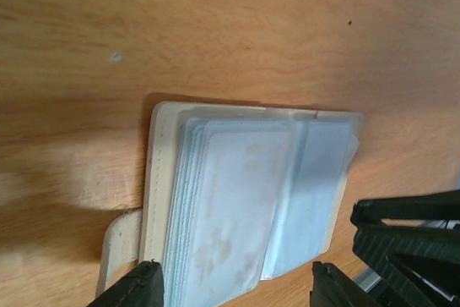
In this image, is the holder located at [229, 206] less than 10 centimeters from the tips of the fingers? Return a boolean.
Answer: True
